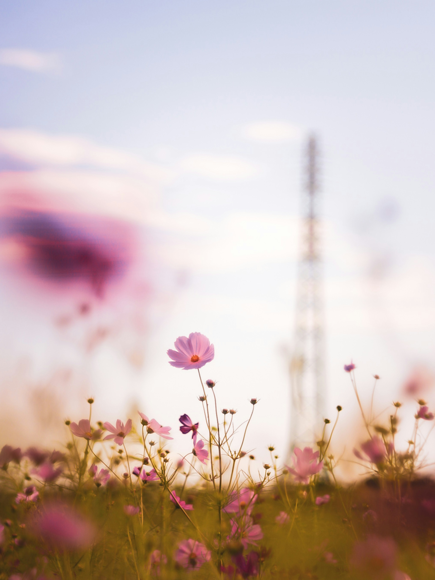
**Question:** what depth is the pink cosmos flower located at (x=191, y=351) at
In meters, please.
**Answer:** about 1.008 m

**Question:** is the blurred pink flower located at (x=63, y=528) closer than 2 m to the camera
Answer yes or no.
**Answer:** yes

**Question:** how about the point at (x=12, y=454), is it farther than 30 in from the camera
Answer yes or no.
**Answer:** yes

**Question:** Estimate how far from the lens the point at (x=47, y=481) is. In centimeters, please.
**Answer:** about 112.1 cm

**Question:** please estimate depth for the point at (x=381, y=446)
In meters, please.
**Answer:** about 1.044 m

